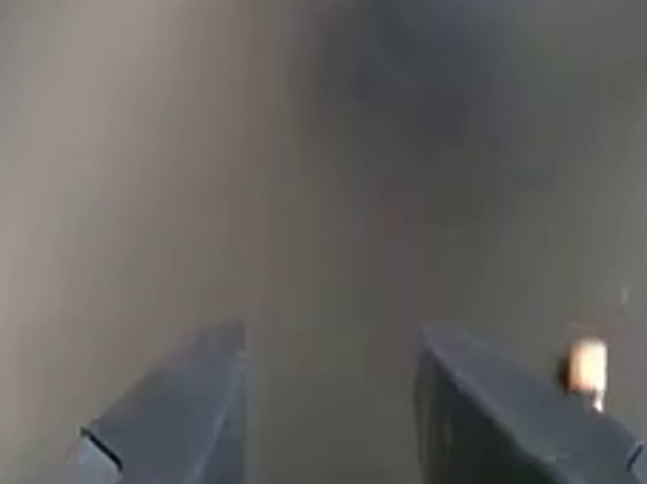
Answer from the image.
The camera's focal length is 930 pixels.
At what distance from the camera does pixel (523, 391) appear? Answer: about 87 mm
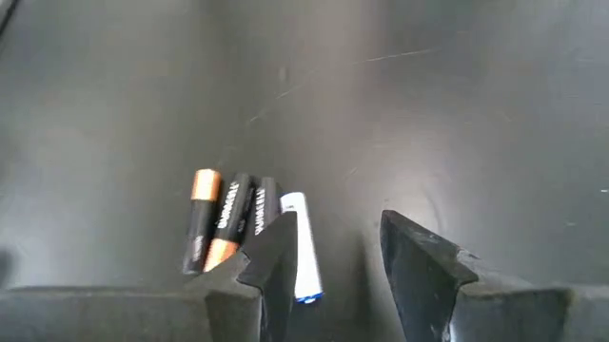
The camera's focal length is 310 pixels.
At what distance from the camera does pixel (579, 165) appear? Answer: about 144 mm
